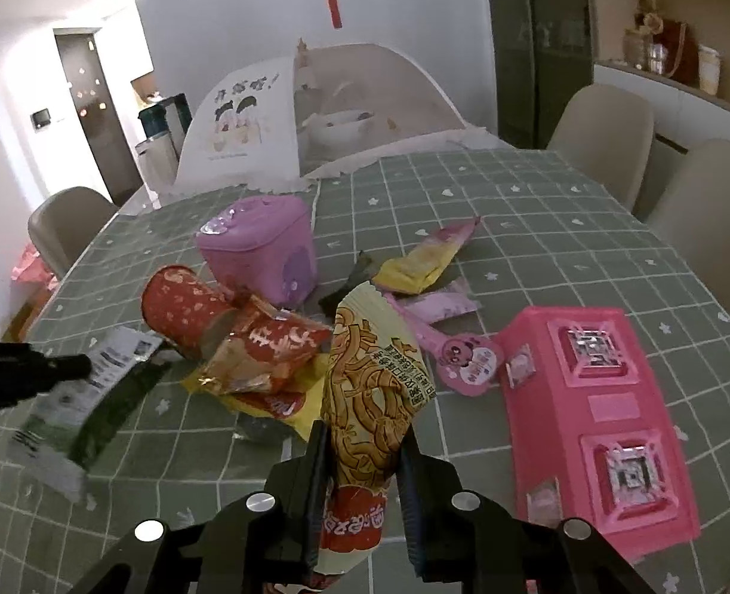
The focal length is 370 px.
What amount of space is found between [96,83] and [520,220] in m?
4.032

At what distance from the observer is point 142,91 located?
117.21 inches

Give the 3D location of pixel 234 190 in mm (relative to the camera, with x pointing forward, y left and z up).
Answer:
(612, 229, 194)

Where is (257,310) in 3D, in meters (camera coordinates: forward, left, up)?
(0.272, 0.081, -0.009)

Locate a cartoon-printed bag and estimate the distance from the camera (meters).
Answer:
[240,124], 0.614 meters

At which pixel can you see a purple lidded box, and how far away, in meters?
(261,247), 0.260 meters

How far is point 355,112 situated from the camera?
27.31 inches

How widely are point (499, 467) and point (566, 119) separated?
1.172 metres

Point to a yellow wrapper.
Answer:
(428, 259)

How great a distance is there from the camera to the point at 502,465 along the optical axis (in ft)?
0.624

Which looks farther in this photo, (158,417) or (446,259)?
(446,259)

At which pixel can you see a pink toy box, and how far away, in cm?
(604, 411), 16.5 cm

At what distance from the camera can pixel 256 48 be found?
1511 mm

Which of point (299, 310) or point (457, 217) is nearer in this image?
point (299, 310)

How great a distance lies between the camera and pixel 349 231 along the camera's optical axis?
0.422 meters

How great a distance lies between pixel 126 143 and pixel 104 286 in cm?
362.5

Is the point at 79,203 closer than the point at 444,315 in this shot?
No

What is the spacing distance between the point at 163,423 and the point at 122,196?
3.644 m

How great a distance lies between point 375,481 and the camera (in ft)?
0.315

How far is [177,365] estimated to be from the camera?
0.964 feet

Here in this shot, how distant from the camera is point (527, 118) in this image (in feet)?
5.050

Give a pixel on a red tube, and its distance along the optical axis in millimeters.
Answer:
(184, 309), 263 millimeters
